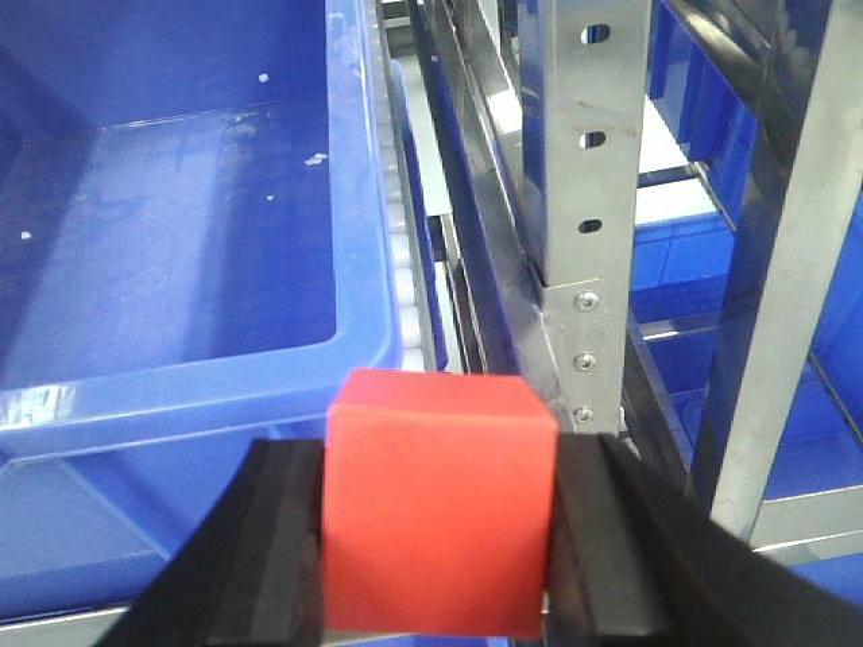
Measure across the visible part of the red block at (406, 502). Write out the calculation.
True span ≈ 3.3 cm
Endpoints: (323, 499), (552, 508)
Apparent span = sqrt((552 - 323)^2 + (508 - 499)^2) = 229 px
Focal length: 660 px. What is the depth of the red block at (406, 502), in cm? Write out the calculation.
Distance from the camera = focal length * true span / apparent span = 660 * 3.3 / 229 = 9.5 cm
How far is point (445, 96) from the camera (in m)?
0.614
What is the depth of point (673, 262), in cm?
122.6
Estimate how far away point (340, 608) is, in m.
0.097
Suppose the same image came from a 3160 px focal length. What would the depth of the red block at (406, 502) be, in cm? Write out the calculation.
Distance from the camera = focal length * true span / apparent span = 3160 * 3.3 / 229 = 45.5 cm
